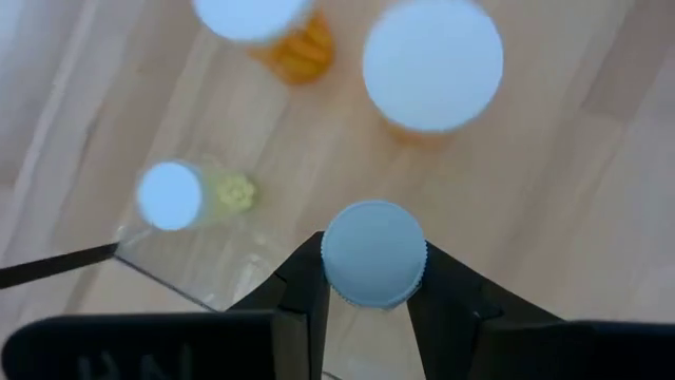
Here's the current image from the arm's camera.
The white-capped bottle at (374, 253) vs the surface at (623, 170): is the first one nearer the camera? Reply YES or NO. YES.
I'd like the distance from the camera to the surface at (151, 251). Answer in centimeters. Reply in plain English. It's 19.9 centimeters away.
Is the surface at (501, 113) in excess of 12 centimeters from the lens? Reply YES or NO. YES.
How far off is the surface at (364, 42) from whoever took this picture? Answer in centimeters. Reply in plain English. I'd say 17.9 centimeters.
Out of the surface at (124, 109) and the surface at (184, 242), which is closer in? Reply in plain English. the surface at (184, 242)
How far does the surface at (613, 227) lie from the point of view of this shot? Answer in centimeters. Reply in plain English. It's 20.4 centimeters away.
